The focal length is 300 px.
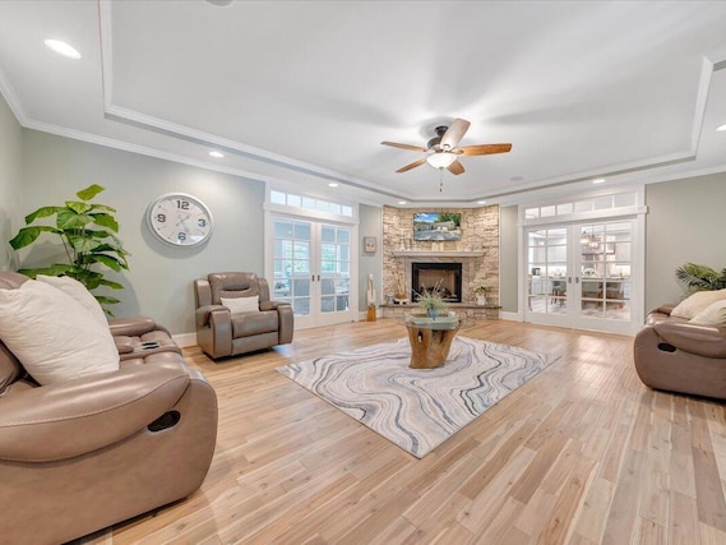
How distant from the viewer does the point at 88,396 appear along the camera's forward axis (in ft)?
3.84

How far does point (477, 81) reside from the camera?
233cm

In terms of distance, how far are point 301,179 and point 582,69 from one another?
3.70 meters

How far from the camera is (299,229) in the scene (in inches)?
204

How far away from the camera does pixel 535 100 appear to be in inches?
101

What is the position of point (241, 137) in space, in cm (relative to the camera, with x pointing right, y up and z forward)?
(-137, 155, 353)

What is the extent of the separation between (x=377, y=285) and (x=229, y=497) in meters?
4.96

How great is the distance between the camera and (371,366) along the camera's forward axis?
319 cm

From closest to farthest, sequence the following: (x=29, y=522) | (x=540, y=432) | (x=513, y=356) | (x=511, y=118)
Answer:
(x=29, y=522), (x=540, y=432), (x=511, y=118), (x=513, y=356)

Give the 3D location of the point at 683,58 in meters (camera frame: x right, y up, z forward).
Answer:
(2.24, 1.49, 1.96)

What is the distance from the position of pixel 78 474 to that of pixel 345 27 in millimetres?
2578

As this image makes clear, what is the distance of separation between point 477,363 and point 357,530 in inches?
93.9

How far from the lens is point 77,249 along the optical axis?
125 inches

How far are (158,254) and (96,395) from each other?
10.5 ft

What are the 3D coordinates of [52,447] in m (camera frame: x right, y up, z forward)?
(-1.06, -0.60, 1.10)

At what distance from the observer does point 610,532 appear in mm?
1186

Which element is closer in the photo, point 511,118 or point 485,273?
point 511,118

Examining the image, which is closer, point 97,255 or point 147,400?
point 147,400

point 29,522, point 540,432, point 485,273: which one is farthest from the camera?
point 485,273

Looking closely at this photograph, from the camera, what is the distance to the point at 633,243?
4429 millimetres

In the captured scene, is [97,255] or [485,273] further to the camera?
[485,273]

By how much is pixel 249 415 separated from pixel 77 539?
1.05m

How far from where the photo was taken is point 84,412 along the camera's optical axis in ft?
3.72
